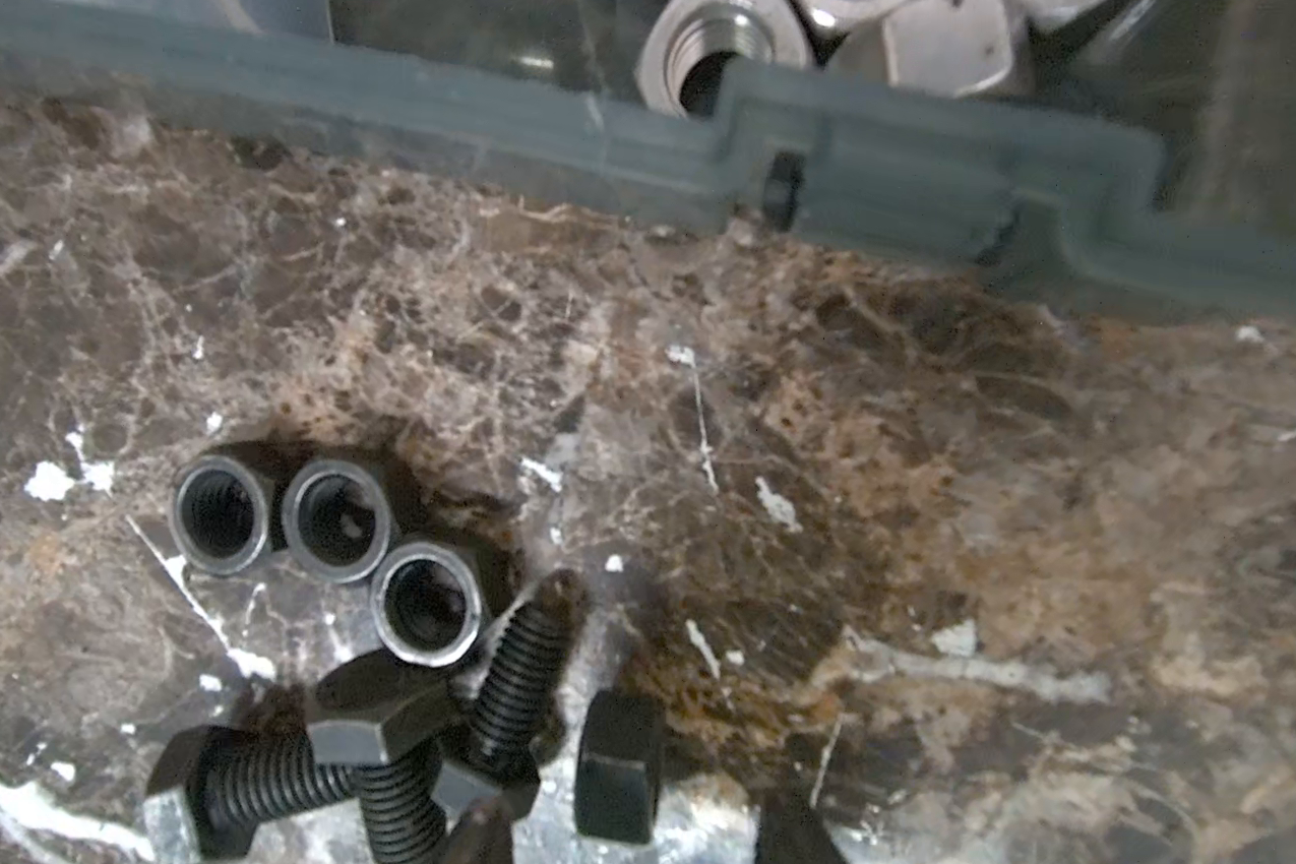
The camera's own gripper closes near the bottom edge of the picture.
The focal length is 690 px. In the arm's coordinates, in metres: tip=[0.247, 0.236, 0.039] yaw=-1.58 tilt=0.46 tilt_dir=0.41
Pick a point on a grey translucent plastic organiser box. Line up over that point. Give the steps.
Grey translucent plastic organiser box: pixel (1264, 87)
Going straight down, the gripper lands at: (643, 795)
Gap right in the picture ≈ 0.084 m
Gap up in the picture ≈ 0.095 m
Picture right, in the arm's axes = (cos(yaw), sin(yaw)) = (cos(-1.58), sin(-1.58)) = (-0.009, -1.000)
Picture up, in the arm's axes = (-sin(yaw), cos(yaw)) = (1.000, -0.009)
Move = gap right × picture right + gap up × picture up = 0.084 × (-0.009, -1.000) + 0.095 × (1.000, -0.009) = (0.094, -0.085) m
Target = tip + move = (0.247, 0.236) + (0.094, -0.085) = (0.341, 0.151) m
Length of the move = √(0.094² + (-0.085)²) = 0.127 m
Lined up to begin with (within 0.02 m)? 0.127 ≥ 0.02, so no
